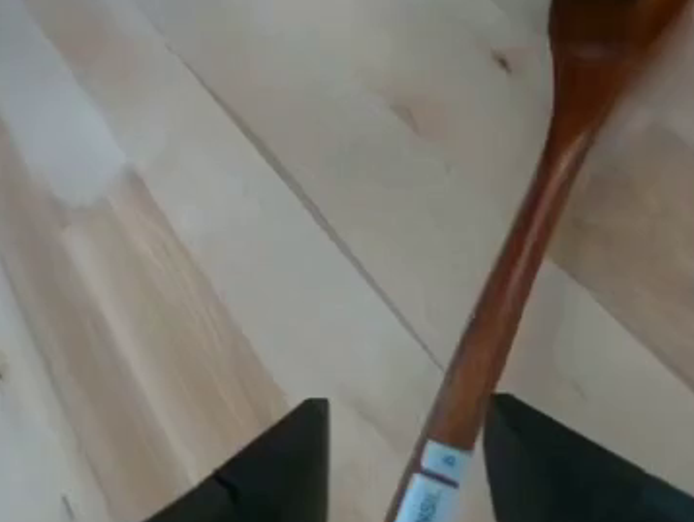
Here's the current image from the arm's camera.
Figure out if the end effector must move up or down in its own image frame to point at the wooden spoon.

up

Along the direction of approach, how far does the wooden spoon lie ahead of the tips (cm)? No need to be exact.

9 centimetres

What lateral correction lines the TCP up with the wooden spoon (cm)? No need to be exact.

right by 6 centimetres

